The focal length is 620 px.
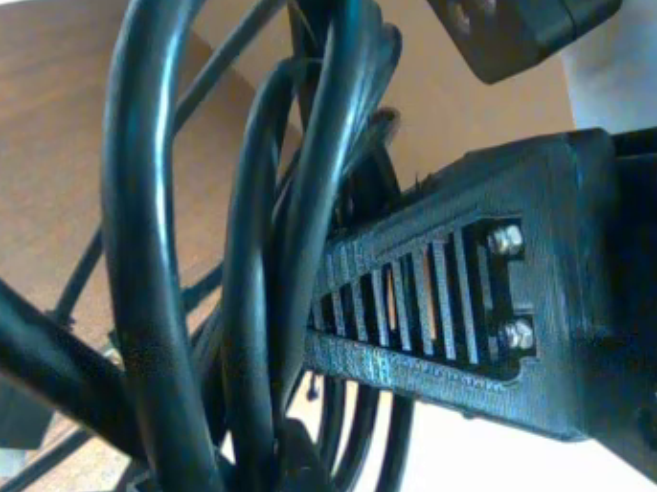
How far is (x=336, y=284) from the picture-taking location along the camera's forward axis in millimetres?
146

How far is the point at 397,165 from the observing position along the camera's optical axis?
89.7 cm

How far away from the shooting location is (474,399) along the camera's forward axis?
0.476ft

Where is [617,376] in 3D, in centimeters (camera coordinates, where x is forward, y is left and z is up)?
(13.7, -5.9, -2.7)

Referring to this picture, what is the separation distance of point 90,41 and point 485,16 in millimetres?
696

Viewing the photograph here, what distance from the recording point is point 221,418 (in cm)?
9.3

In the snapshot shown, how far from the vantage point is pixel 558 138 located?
140mm

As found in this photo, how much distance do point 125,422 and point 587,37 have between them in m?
0.150

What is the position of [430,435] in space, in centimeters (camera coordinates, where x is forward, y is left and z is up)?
(70.8, -10.9, -20.8)

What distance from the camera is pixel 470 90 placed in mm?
814

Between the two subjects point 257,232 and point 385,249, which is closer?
point 257,232

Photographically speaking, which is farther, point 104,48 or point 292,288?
point 104,48

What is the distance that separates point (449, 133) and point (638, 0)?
0.714m

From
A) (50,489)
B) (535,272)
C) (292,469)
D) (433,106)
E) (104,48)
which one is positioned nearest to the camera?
(292,469)

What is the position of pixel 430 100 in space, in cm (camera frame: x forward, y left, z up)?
(83.9, -13.0, 19.2)

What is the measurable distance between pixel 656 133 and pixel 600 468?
0.864 metres

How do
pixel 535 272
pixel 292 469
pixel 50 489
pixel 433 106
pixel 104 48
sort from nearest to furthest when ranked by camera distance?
pixel 292 469
pixel 535 272
pixel 50 489
pixel 104 48
pixel 433 106

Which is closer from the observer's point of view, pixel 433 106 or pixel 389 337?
pixel 389 337

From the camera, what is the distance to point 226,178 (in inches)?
29.36

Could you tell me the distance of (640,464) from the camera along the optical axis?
130mm

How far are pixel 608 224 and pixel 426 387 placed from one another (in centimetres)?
5.2

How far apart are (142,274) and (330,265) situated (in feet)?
0.287

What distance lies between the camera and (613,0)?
0.148 metres
